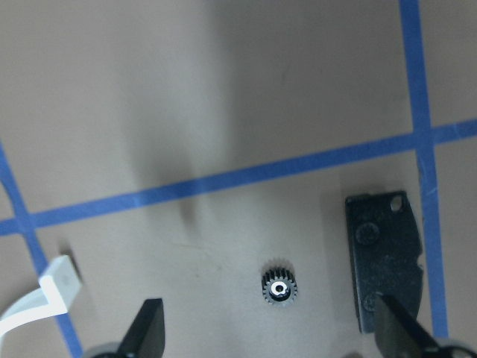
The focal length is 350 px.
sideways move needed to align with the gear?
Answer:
Right by 1.2 centimetres.
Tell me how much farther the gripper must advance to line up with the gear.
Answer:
5.8 centimetres.
